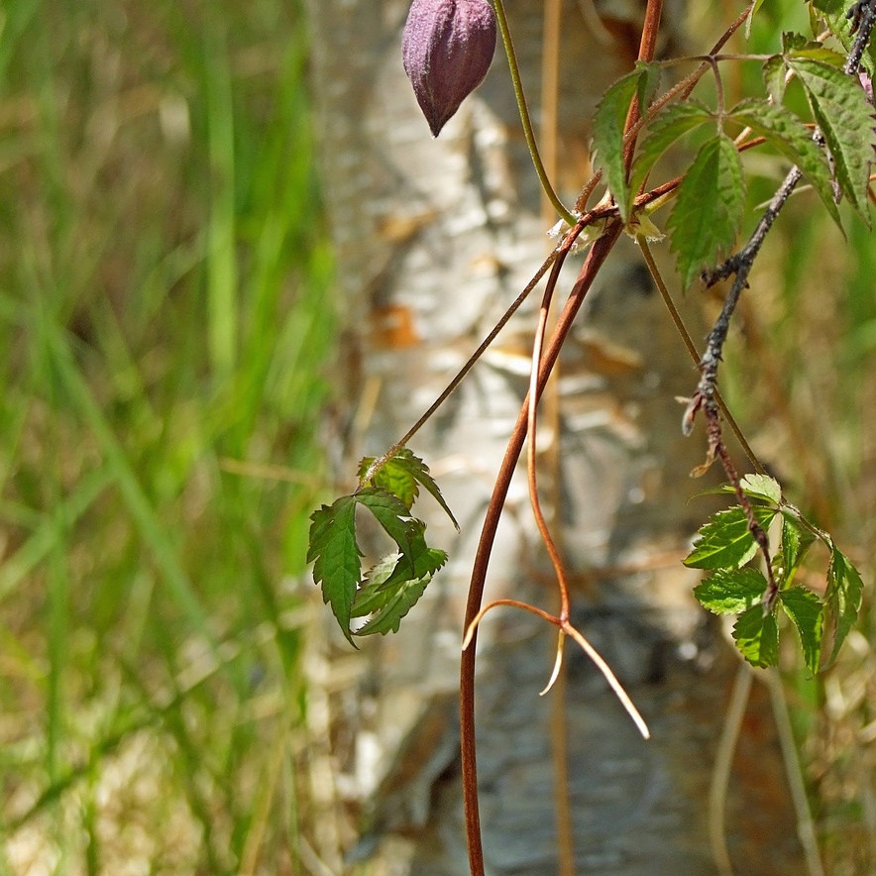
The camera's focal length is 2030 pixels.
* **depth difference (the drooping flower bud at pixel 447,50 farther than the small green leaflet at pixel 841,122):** 5.8 centimetres
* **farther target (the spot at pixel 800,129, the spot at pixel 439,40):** The spot at pixel 439,40
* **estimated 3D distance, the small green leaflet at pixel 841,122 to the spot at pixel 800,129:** 0.7 centimetres
